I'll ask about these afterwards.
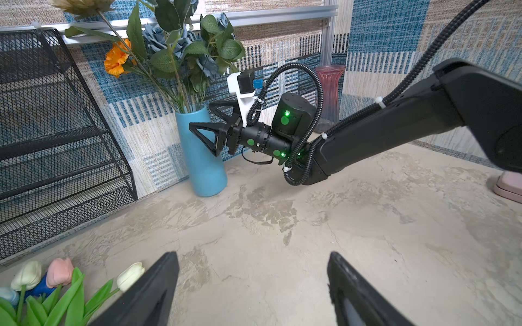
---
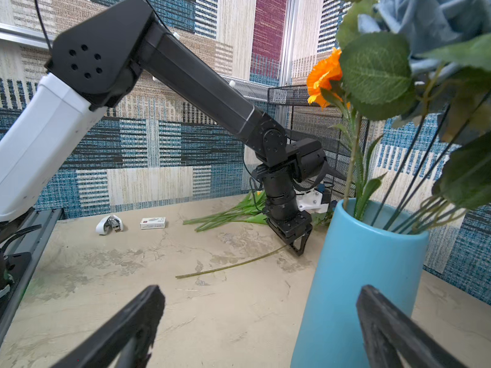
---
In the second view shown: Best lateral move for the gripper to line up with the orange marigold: right.
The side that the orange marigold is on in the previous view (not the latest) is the left.
